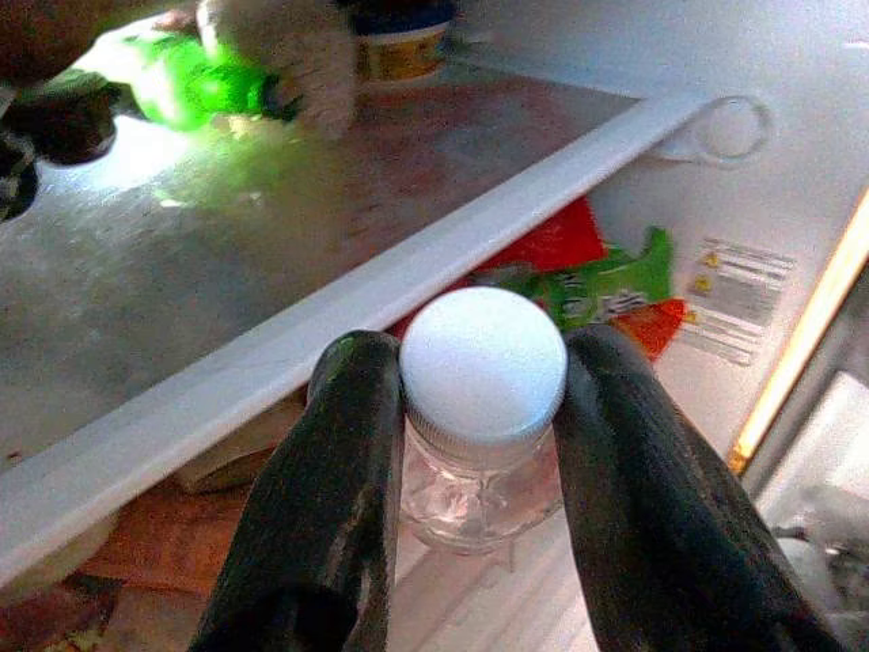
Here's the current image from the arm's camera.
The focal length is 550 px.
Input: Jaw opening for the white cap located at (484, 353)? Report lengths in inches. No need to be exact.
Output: 1 inch
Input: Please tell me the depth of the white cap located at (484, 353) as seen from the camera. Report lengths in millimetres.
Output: 92 millimetres
